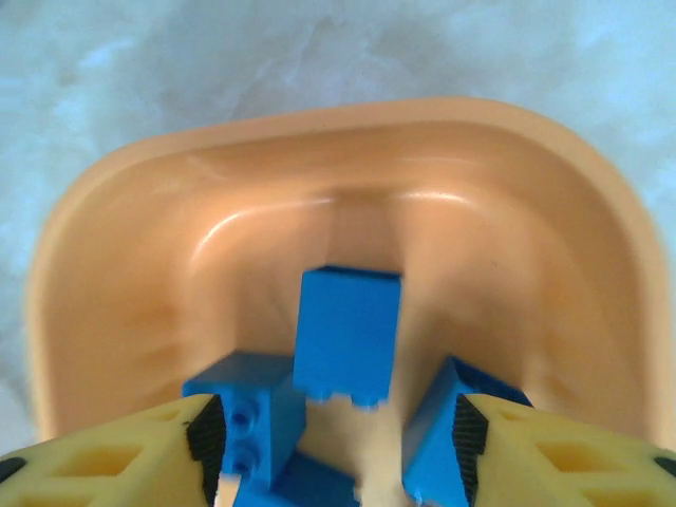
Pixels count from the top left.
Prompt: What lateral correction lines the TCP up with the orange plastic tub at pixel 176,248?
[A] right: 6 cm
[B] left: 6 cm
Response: [B]

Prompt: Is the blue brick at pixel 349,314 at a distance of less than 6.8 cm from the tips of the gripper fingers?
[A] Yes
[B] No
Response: [A]

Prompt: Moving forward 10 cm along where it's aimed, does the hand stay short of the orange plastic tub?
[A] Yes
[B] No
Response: [B]

